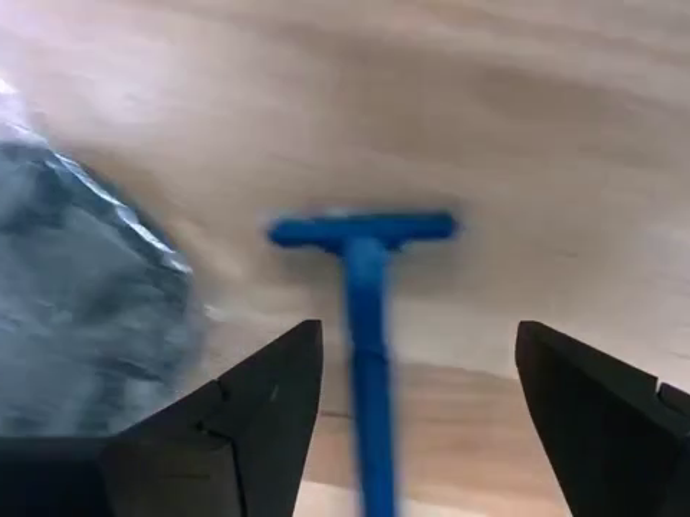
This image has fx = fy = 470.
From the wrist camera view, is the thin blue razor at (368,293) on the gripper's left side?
Yes
